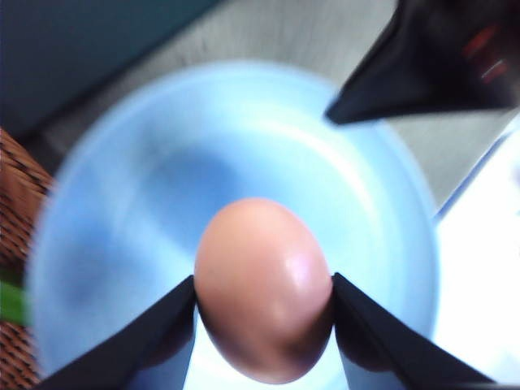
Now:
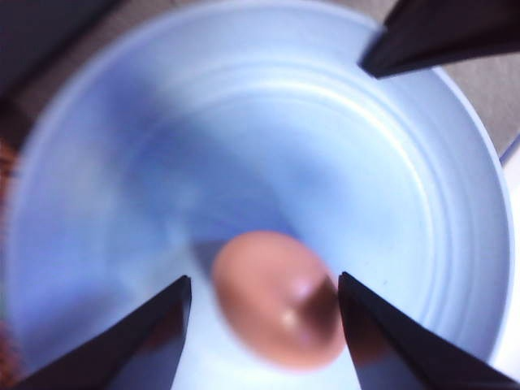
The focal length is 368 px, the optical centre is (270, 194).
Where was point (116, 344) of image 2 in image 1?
on the gripper
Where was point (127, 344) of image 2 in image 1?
on the gripper
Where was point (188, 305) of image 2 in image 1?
on the gripper
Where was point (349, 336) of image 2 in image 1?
on the gripper
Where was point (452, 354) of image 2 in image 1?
on the gripper
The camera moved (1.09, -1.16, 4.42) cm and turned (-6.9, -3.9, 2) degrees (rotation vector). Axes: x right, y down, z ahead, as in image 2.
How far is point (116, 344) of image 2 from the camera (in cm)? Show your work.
Match in image 1: it moves with the camera, so can't triangulate
Depth: about 8.2 cm
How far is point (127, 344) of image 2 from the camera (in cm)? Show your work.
Match in image 1: it moves with the camera, so can't triangulate
Depth: about 8.1 cm
